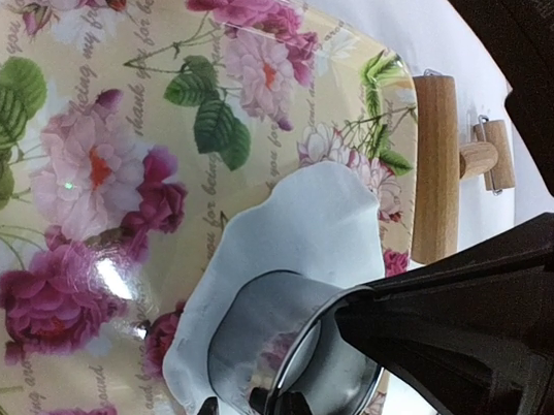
Q: Guess how far the thin white dough sheet at [312, 226] is from the lens.
A: 5 inches
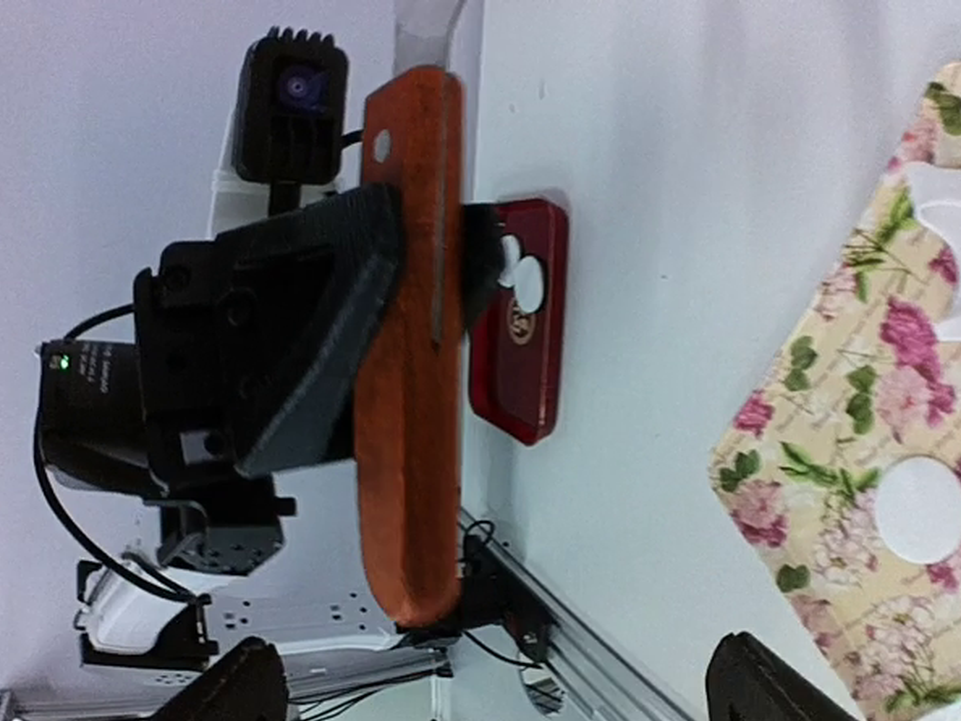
Q: Guess how far the handle at [413, 325] is from the lens.
A: 4 inches
